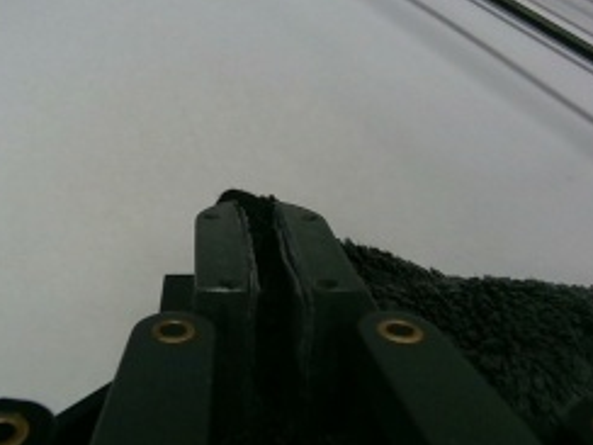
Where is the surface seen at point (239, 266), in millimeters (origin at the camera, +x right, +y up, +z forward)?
(-9, -7, 83)

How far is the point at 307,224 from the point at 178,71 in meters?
0.13

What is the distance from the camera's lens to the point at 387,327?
74 mm

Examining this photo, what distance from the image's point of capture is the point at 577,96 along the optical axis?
8.27 inches

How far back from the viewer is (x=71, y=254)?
15.7cm

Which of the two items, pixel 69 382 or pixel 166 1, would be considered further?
pixel 166 1

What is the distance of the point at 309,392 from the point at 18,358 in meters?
0.10

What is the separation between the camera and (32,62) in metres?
0.20

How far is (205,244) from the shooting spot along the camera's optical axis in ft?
0.29

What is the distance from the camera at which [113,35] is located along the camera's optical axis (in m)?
0.21

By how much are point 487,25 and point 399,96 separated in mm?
58

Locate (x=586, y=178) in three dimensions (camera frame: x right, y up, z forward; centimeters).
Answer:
(9.4, 1.5, 19.0)

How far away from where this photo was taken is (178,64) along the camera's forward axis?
0.20 m

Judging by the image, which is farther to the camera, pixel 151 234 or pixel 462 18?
pixel 462 18

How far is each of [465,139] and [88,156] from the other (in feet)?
0.43

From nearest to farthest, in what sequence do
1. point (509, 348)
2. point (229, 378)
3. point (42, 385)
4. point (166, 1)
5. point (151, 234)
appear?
1. point (229, 378)
2. point (509, 348)
3. point (42, 385)
4. point (151, 234)
5. point (166, 1)

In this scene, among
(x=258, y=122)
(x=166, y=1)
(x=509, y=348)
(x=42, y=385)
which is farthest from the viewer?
(x=166, y=1)

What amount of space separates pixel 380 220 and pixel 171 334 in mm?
114

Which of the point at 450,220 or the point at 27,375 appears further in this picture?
the point at 450,220

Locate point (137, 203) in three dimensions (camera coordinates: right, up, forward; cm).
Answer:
(-5.3, 0.6, 17.0)

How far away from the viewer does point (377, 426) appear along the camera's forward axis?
68mm

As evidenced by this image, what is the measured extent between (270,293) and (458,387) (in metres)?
0.04

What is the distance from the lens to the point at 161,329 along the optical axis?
6.9 cm
